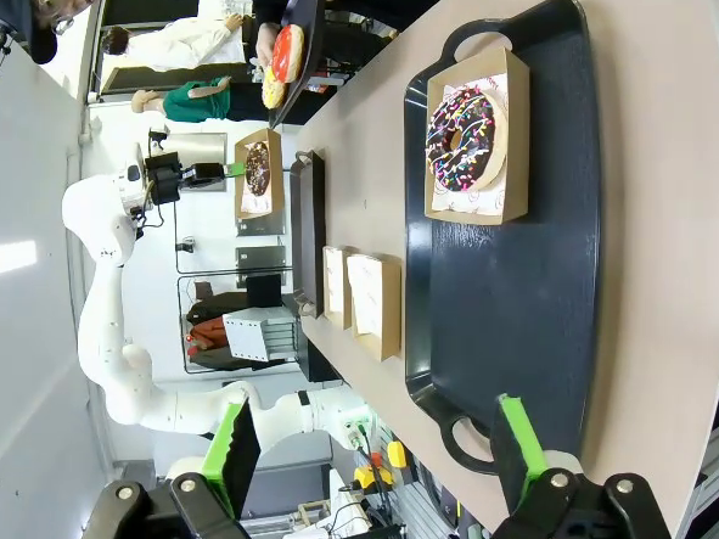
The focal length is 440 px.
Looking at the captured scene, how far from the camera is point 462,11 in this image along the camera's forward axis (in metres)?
0.414

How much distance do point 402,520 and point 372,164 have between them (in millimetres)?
861

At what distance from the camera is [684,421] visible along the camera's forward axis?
0.684 feet

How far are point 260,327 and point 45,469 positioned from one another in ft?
7.184

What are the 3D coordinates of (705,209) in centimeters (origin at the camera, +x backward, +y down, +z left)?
(-19.7, -3.7, -19.8)

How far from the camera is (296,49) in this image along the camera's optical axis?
55.5cm

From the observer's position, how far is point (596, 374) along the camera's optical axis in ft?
0.927

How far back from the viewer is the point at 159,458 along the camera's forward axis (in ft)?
13.523

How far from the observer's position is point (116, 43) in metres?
1.964

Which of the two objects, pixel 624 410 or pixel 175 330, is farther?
pixel 175 330

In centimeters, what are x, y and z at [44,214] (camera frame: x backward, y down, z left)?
(-295.6, -47.5, 258.0)

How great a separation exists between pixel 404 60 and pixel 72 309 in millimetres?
4087

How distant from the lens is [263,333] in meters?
2.196

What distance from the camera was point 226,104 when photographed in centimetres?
268.9

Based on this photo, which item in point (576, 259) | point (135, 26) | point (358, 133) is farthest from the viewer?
point (135, 26)

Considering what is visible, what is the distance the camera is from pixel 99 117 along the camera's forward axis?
3.801 m

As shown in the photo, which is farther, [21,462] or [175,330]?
[175,330]

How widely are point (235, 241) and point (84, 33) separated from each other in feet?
8.763

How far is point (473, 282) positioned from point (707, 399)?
262 mm

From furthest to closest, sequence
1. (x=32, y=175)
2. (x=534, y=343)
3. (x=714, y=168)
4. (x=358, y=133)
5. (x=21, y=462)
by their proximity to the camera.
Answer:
1. (x=32, y=175)
2. (x=21, y=462)
3. (x=358, y=133)
4. (x=534, y=343)
5. (x=714, y=168)

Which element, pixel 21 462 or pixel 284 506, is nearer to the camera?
pixel 21 462

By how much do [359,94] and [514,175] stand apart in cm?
47.9

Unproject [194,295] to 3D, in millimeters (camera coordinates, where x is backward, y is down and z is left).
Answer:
(-4180, 245, 1646)
